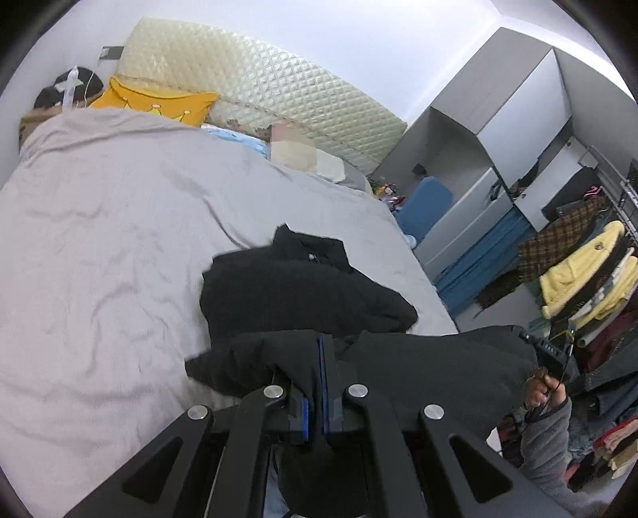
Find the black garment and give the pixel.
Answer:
(302,295)

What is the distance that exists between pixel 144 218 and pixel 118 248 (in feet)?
0.37

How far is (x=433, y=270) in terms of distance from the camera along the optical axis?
214.6 cm

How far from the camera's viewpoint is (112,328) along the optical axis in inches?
12.26

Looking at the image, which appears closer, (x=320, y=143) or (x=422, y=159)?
(x=320, y=143)

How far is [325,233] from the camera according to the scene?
864mm

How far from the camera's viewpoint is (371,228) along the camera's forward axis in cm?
109.5

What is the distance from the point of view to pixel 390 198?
69.24 inches

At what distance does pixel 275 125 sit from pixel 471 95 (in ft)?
3.99

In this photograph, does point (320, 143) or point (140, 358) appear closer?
point (140, 358)

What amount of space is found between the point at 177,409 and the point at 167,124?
0.98 m

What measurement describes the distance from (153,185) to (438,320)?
1154mm

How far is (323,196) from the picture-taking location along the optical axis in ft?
3.35

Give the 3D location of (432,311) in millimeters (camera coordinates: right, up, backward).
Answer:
(487, -144, -963)

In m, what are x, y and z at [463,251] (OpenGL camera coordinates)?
(1.367, 0.254, -2.014)

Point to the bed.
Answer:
(99, 238)

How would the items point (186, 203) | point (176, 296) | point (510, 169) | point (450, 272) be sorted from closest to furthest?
point (176, 296) < point (186, 203) < point (510, 169) < point (450, 272)

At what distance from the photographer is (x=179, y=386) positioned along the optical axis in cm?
32.8

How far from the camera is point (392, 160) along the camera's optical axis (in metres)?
1.56
